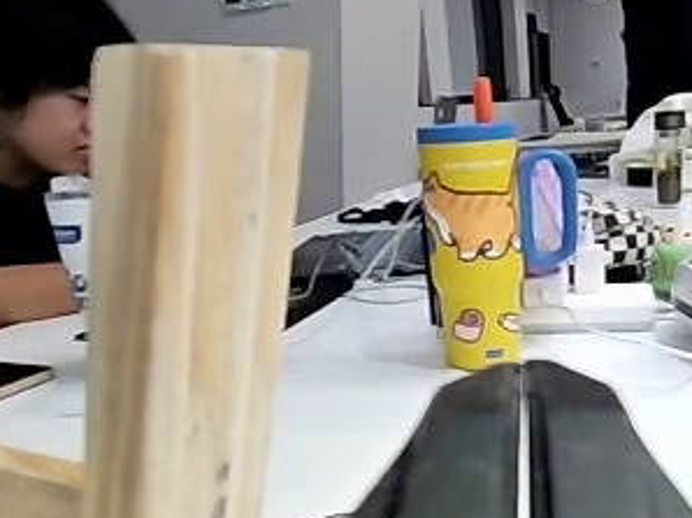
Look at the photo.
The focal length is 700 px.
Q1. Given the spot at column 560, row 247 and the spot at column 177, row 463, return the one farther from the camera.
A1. the spot at column 560, row 247

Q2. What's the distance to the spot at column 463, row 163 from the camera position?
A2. roughly 514 mm

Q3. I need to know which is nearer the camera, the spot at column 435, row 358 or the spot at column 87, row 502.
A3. the spot at column 87, row 502

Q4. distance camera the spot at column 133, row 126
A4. roughly 126 mm

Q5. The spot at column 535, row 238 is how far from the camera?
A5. roughly 597 mm

